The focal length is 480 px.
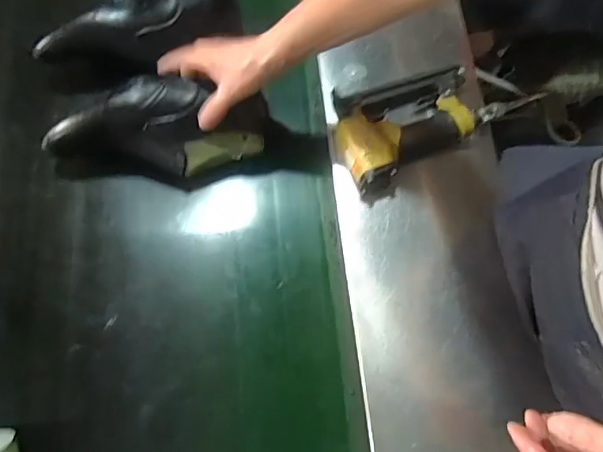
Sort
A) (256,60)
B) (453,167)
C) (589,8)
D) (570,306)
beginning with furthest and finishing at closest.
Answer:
1. (589,8)
2. (453,167)
3. (256,60)
4. (570,306)

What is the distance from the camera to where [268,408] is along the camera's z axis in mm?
565

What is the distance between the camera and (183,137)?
59.3cm

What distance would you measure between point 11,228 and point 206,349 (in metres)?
0.312

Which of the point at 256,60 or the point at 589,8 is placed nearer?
the point at 256,60

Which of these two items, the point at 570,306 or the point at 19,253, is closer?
the point at 570,306

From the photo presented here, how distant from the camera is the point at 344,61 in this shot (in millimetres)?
698

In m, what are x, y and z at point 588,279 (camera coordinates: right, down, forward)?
(0.225, 0.042, 0.393)

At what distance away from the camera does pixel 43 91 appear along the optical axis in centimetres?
64.5

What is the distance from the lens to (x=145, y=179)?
639 millimetres

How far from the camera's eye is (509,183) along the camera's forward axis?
653mm

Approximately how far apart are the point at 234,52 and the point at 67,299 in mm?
367

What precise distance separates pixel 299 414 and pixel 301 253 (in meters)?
0.199

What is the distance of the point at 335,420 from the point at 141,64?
53.5 cm

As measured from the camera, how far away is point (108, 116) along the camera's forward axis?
0.559 metres

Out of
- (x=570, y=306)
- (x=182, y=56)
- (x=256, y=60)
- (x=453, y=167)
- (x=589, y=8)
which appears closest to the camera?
(x=570, y=306)

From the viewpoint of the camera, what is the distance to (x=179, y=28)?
64.5cm

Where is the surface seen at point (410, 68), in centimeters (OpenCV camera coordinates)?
(14.7, -21.4, 65.9)

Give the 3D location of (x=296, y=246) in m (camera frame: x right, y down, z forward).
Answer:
(-0.007, 0.027, 0.638)

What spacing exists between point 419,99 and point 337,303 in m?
0.299

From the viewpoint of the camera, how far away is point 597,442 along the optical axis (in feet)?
1.208

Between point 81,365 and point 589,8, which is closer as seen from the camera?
point 81,365

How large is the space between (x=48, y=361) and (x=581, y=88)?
1.078 metres
